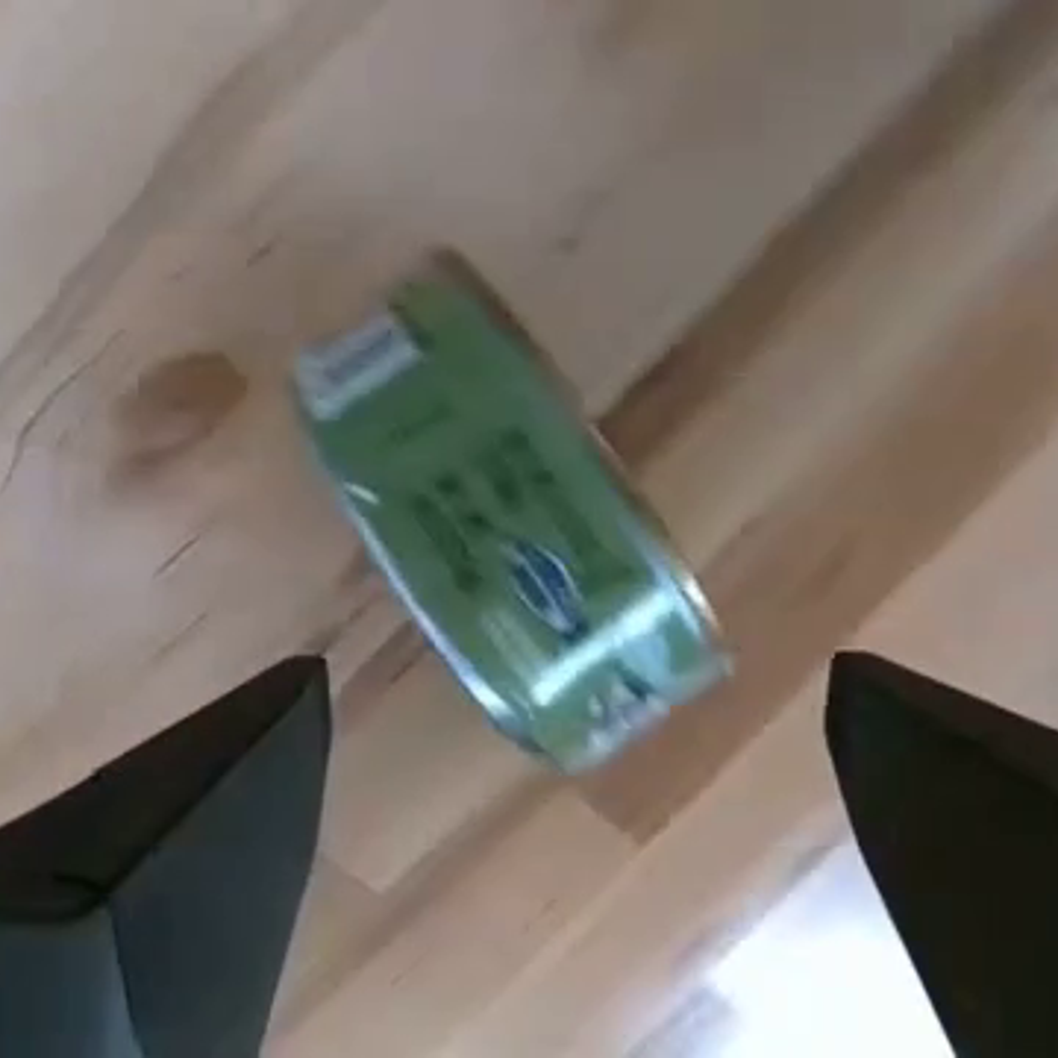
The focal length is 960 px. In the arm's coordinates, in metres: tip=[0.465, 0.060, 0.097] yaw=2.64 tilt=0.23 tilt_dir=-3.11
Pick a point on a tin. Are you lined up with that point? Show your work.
Tin: pixel (512, 574)
Going straight down, the gripper lands at: (552, 643)
Error right in the picture ≈ -0.005 m
Error up in the picture ≈ 0.010 m
Picture right, in the arm's axes = (cos(yaw), sin(yaw)) = (cos(2.64), sin(2.64)) = (-0.877, 0.481)
Picture up, in the arm's axes = (-sin(yaw), cos(yaw)) = (-0.481, -0.877)
Move = error right × picture right + error up × picture up = -0.005 × (-0.877, 0.481) + 0.010 × (-0.481, -0.877) = (0.000, -0.011) m
New position = tip + move = (0.465, 0.060) + (0.000, -0.011) = (0.465, 0.049) m
Distance to move = √(0.000² + (-0.011)²) = 0.011 m
Lined up (within 0.02 m)? 0.011 < 0.02, so yes
